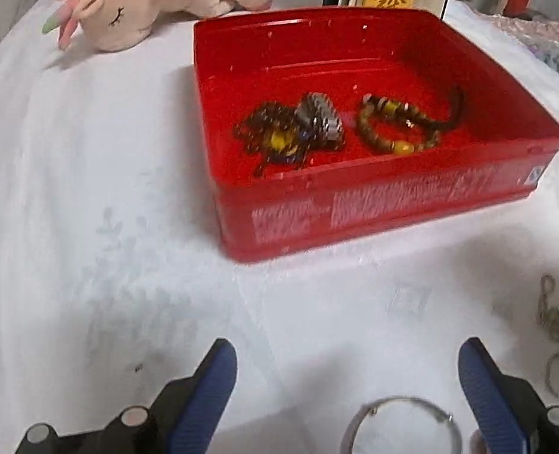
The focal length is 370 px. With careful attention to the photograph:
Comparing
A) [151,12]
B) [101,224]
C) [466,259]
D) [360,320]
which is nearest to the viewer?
[360,320]

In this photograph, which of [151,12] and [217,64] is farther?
[151,12]

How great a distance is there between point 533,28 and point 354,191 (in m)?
2.193

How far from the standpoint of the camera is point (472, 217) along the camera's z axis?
0.238 m

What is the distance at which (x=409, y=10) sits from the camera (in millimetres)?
326

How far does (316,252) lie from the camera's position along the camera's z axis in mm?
224

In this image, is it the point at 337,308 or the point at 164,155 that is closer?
the point at 337,308

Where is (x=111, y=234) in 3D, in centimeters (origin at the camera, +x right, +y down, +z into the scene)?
(-11.8, 0.3, 23.8)

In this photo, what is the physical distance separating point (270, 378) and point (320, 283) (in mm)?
63

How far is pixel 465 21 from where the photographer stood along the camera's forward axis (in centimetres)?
51.0

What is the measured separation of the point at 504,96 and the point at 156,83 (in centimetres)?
33.7

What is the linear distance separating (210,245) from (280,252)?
0.046 metres

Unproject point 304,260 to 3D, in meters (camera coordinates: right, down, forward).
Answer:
(0.015, 0.020, 0.221)

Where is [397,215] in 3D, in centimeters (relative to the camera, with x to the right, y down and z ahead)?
(7.3, -0.7, 22.1)

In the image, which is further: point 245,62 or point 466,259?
point 245,62

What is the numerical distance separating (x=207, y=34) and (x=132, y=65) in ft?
0.428

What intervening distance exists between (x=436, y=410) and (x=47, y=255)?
10.72 inches

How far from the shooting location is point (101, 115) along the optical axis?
1.063ft

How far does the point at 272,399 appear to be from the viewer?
17.2 cm

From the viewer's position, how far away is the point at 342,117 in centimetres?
30.8

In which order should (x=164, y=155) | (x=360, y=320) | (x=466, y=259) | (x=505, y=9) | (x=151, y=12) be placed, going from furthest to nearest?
1. (x=505, y=9)
2. (x=151, y=12)
3. (x=164, y=155)
4. (x=466, y=259)
5. (x=360, y=320)

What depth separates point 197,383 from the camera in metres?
0.090

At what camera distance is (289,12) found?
0.311 m
